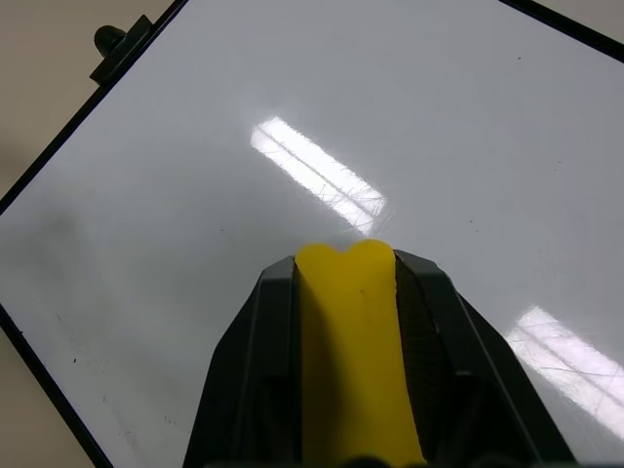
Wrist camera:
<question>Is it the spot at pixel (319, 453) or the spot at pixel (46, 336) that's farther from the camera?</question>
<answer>the spot at pixel (46, 336)</answer>
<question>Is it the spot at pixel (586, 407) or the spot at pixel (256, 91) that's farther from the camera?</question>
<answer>the spot at pixel (256, 91)</answer>
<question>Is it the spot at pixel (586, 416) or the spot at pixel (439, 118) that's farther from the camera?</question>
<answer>the spot at pixel (439, 118)</answer>
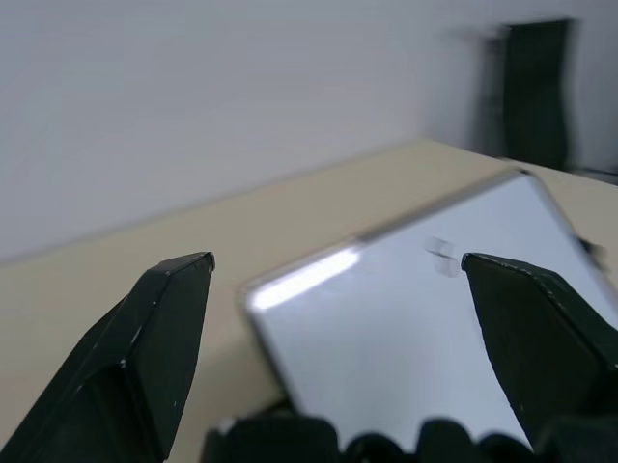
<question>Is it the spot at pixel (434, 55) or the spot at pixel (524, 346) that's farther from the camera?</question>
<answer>the spot at pixel (434, 55)</answer>
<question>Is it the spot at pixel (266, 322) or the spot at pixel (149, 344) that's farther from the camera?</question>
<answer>the spot at pixel (266, 322)</answer>
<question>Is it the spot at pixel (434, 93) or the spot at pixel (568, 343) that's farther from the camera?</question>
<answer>the spot at pixel (434, 93)</answer>
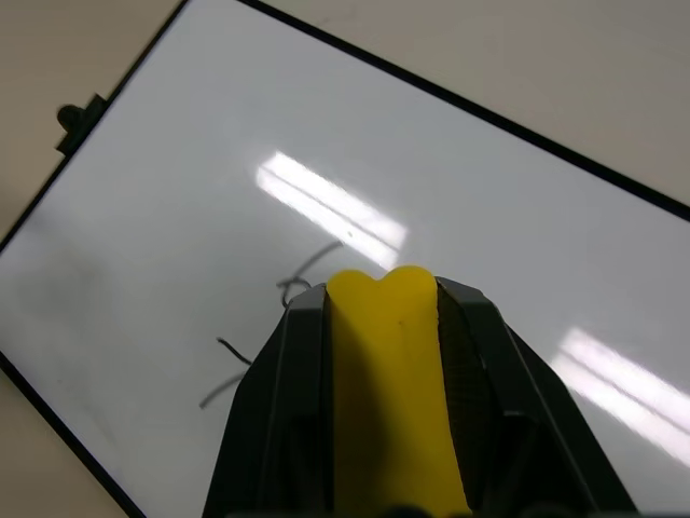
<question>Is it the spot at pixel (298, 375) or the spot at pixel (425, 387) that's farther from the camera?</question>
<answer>the spot at pixel (425, 387)</answer>
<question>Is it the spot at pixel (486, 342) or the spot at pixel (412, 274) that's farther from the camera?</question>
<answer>the spot at pixel (412, 274)</answer>
